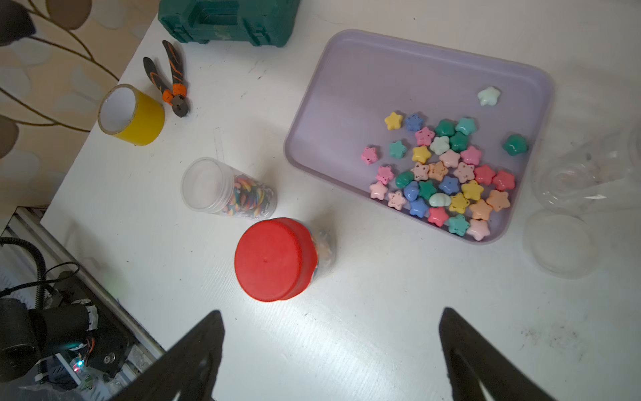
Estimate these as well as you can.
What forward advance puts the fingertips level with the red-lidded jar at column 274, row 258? 0.088 m.
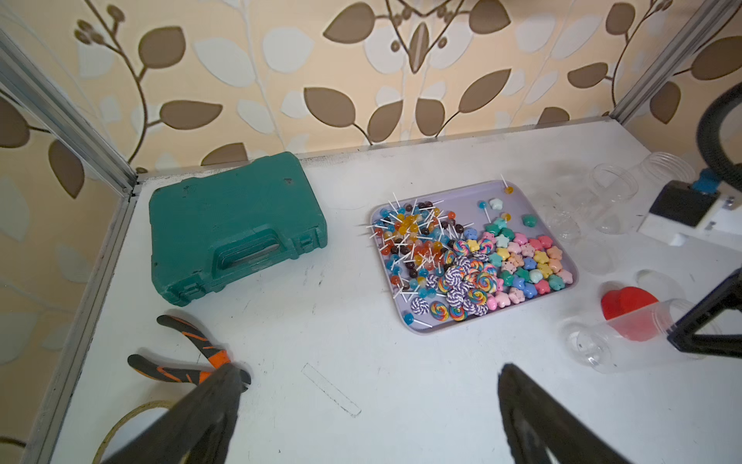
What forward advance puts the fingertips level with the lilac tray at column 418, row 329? 0.213 m.
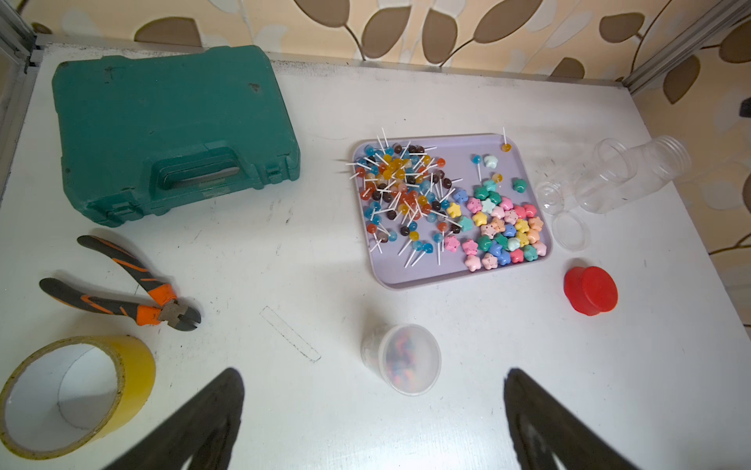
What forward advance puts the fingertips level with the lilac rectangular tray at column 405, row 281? 0.239 m.
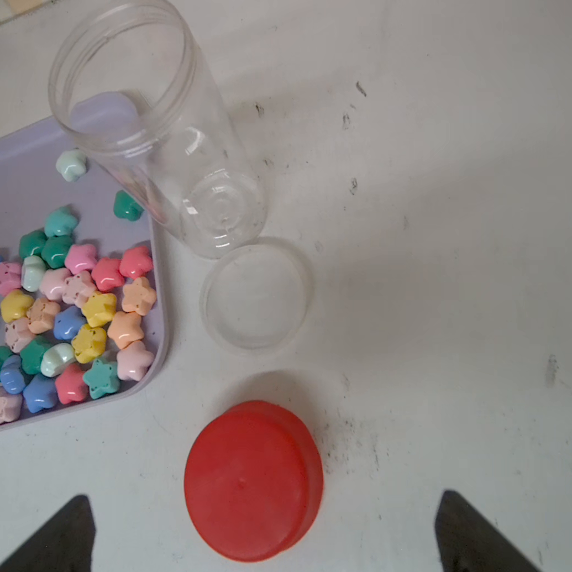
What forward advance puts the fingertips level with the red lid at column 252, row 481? 0.064 m.
